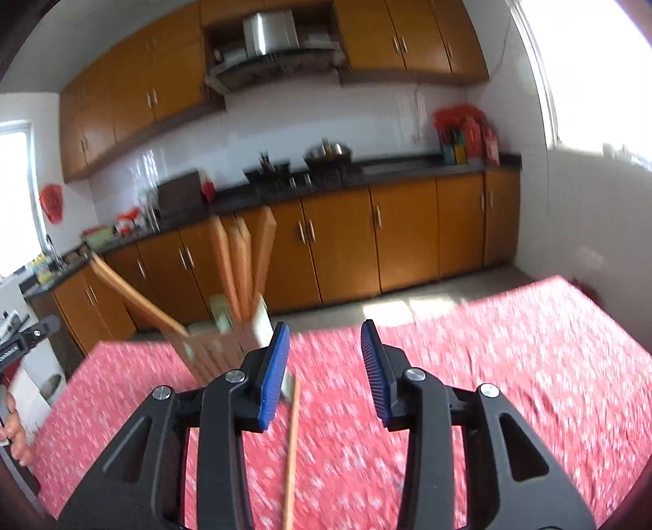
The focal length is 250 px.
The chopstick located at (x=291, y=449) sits 0.24 m from the camera.
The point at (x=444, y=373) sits 0.31 m from the camera.
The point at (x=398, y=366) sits 0.09 m from the camera.
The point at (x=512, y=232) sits 1.49 m from the camera.
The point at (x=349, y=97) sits 1.59 m from the camera.
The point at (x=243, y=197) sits 1.53 m from the camera.
